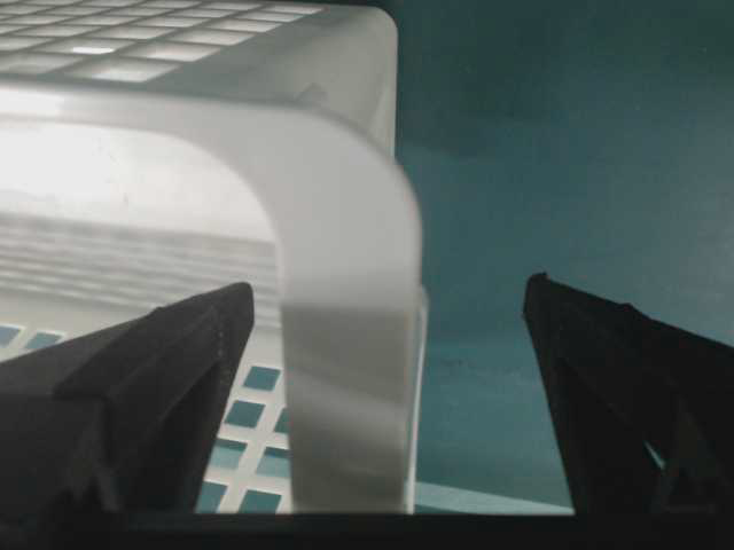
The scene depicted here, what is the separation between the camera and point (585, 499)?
0.129 meters

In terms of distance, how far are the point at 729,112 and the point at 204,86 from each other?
0.144 metres

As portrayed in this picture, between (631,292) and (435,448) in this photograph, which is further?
(435,448)

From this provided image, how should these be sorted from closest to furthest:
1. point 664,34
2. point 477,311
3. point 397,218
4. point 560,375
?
point 397,218, point 560,375, point 664,34, point 477,311

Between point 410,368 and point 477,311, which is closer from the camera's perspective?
point 410,368

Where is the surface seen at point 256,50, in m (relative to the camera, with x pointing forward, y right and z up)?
(0.114, -0.016, 0.036)

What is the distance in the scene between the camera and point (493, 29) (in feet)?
0.603

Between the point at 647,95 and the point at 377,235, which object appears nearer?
the point at 377,235

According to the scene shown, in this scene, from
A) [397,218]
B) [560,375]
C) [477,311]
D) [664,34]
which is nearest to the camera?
[397,218]

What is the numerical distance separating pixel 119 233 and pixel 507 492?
0.518 feet

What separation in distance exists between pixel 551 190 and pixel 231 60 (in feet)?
0.390

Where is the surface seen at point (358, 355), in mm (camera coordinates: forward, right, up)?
(92, 0, -9)

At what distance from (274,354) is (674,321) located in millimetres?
120

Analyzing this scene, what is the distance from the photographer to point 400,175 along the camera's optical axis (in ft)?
0.259

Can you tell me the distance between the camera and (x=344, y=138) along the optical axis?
7.7 centimetres

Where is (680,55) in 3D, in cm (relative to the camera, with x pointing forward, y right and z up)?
(17.6, 7.5, 5.5)

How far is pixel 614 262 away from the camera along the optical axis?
0.207m

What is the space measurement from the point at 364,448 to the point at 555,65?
12.4cm

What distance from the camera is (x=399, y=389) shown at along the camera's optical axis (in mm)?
93

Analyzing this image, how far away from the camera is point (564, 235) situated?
0.679 ft

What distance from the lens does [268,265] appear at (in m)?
0.231

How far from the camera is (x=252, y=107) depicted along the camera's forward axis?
0.077 metres

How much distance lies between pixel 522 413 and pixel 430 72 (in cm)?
11.4
